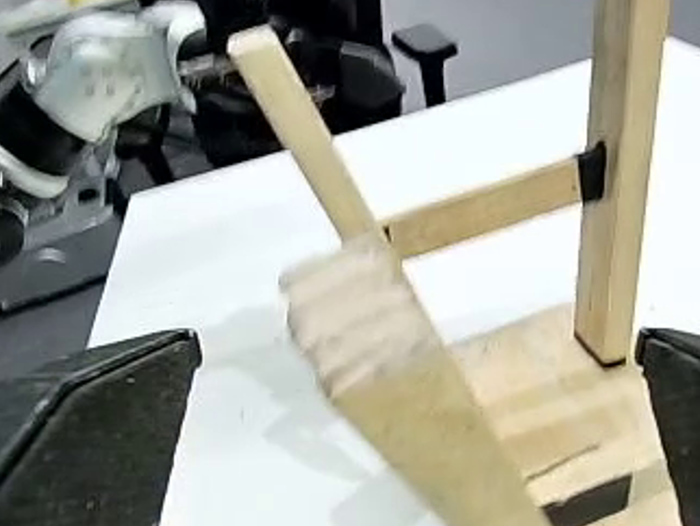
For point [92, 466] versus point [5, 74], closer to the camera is point [92, 466].
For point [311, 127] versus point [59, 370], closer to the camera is point [59, 370].
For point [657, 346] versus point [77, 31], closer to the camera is point [657, 346].
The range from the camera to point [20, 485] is 6.3 centimeters.
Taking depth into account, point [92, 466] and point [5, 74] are 47.2 centimeters apart.
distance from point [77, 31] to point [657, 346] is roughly 45.0 centimeters
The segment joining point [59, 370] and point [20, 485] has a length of 1.8 centimeters.
